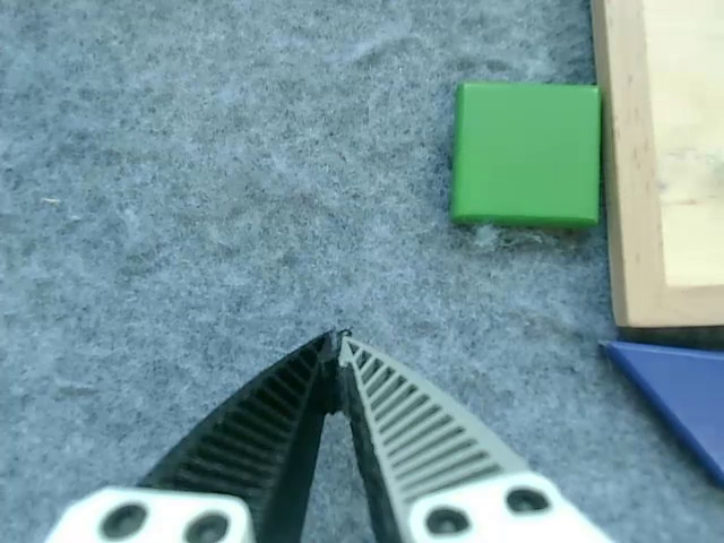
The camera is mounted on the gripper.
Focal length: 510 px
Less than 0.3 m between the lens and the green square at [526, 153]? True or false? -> true
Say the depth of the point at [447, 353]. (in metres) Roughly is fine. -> 0.13 m
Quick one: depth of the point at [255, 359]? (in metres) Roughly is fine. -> 0.13 m
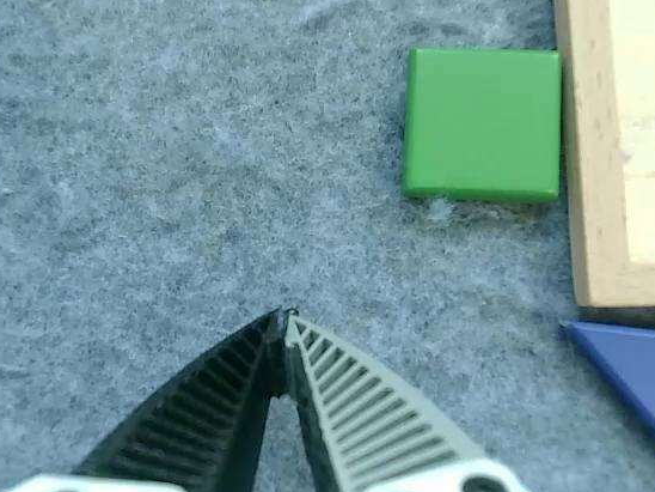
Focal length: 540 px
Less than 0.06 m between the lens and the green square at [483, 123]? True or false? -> false
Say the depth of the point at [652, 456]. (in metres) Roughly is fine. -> 0.13 m
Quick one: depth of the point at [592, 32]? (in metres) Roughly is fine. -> 0.13 m
